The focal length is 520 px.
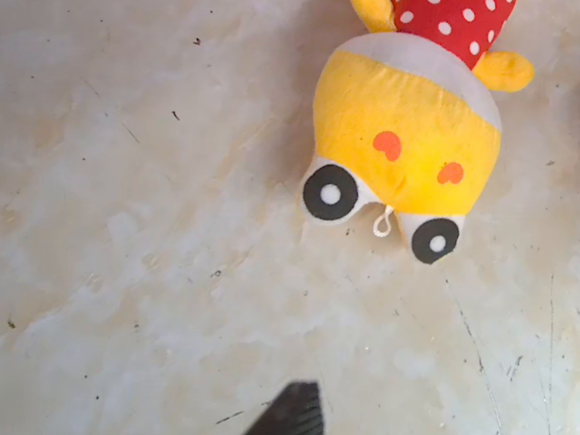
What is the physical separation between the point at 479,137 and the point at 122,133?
0.218m

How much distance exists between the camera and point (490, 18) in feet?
1.000

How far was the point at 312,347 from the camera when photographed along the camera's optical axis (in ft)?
1.131

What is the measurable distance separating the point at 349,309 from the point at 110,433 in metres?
0.133

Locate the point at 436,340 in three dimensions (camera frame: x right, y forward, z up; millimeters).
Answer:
(93, 338, -73)

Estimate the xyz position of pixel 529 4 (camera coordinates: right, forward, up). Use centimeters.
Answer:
(18.0, 35.9, 15.2)

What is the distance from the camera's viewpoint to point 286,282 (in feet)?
1.149

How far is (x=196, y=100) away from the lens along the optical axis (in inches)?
14.50

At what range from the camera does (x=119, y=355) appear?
354 mm

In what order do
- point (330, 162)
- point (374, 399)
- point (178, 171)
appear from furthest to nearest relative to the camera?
point (178, 171) > point (374, 399) > point (330, 162)

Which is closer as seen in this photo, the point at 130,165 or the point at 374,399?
the point at 374,399

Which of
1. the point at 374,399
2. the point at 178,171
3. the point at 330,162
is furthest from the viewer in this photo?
the point at 178,171

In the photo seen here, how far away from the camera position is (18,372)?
14.05 inches

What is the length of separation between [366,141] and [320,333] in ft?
0.396

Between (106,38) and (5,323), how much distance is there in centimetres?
15.9

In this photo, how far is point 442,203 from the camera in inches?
11.48

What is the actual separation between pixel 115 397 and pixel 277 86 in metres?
0.185

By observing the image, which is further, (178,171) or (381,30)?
(178,171)

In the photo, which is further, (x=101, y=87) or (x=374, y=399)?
(x=101, y=87)

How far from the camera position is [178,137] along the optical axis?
1.202 ft

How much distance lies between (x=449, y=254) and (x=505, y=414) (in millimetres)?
98

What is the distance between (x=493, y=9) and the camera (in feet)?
0.997

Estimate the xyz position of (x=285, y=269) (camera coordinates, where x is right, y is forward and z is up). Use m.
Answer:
(0.001, 0.351, -0.028)
